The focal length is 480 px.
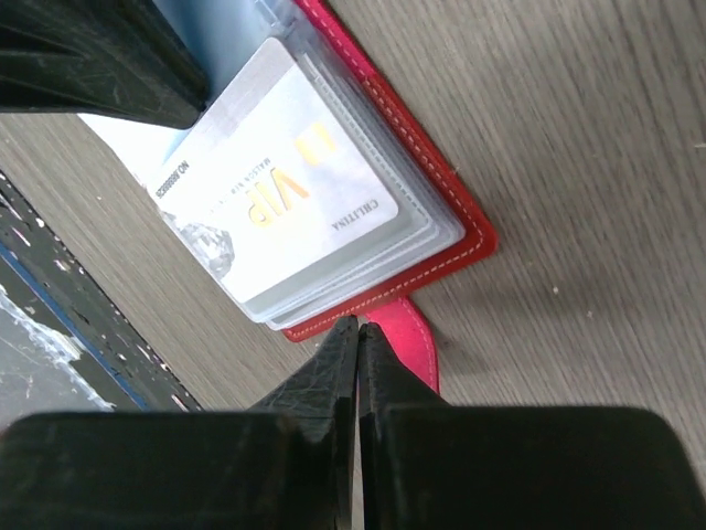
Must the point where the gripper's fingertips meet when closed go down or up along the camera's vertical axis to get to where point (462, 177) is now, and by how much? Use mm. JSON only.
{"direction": "up", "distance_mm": 43}

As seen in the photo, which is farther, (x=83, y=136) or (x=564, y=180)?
(x=83, y=136)

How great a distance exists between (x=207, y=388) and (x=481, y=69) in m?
0.227

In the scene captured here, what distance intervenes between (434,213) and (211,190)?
7.3 centimetres

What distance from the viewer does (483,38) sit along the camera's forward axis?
4.20 inches

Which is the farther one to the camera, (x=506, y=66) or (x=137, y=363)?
(x=137, y=363)

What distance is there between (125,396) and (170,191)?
22.0 centimetres

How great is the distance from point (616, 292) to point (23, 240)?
0.292 m

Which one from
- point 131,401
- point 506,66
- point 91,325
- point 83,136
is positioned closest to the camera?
point 506,66

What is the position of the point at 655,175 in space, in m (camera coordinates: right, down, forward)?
(0.069, -0.020, 0.106)

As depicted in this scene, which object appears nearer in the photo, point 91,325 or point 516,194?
point 516,194

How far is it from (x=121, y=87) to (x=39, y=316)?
0.250 metres

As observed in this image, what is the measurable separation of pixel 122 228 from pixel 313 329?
0.101 m

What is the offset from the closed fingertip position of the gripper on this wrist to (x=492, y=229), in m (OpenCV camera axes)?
(0.037, -0.030, -0.017)

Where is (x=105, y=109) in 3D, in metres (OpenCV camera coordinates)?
(-0.068, -0.042, 0.132)

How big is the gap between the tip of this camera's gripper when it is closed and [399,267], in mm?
24

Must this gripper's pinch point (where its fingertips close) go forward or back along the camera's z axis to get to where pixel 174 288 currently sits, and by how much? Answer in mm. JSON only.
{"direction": "forward", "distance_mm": 78}

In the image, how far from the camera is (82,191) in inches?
8.52

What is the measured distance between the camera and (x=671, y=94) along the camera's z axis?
9.6 cm

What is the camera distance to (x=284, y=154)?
132mm

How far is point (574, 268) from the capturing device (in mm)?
128

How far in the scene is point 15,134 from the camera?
0.214m

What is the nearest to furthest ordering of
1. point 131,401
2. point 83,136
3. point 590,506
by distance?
point 590,506
point 83,136
point 131,401

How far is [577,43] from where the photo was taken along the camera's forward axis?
9.9 cm

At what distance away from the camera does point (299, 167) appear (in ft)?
0.434

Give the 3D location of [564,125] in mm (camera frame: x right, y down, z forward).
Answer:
(49, -32, 109)

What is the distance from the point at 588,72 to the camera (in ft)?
0.331
